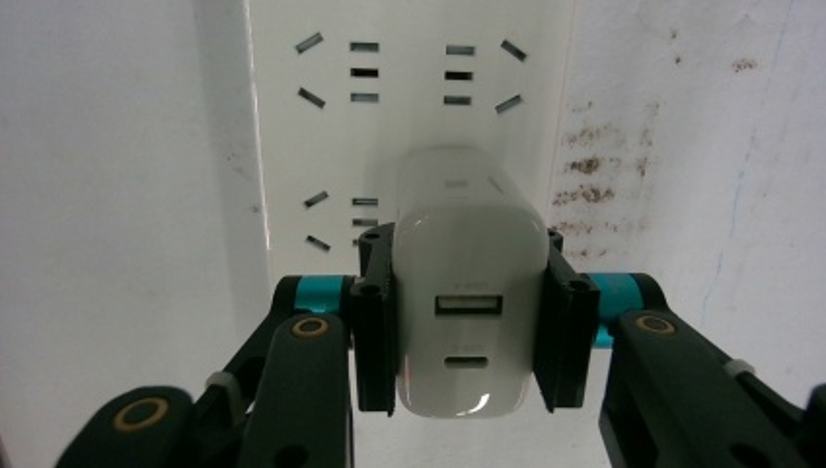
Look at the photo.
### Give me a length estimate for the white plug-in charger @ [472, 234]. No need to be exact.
about 7 cm

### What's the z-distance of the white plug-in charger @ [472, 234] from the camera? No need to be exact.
about 8 cm

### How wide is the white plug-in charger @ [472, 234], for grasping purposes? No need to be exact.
about 3 cm

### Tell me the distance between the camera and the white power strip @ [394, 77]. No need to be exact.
about 11 cm

